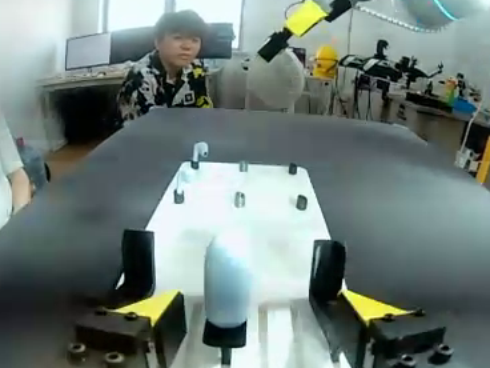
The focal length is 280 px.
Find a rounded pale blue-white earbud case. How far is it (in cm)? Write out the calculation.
Position in the image: (227, 280)
Edge pixels: (204, 278), (252, 278)
Size in the image = 252 − 204 = 48 px
Physical size ≈ 2.2 cm
Depth = focal length × physical size / size in the image = 280 × 2.2 / 48 = 12.8 cm
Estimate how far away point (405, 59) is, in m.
1.507
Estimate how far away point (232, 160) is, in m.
0.381
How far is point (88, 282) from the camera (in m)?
0.172
